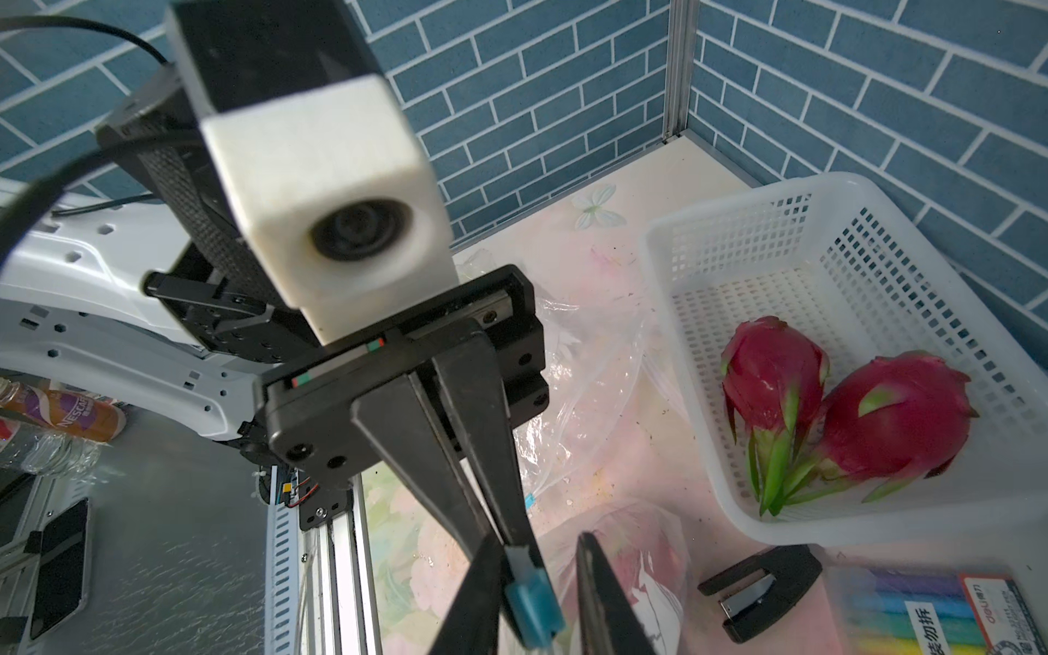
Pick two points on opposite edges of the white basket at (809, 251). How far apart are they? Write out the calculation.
Physical size ≈ 35.6 cm
Edge pixels: (806, 178), (904, 537)
Apparent size = √((904 - 806)² + (537 - 178)²) = 372 px
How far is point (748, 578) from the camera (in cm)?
34.9
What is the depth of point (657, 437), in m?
0.444
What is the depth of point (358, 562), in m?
0.452
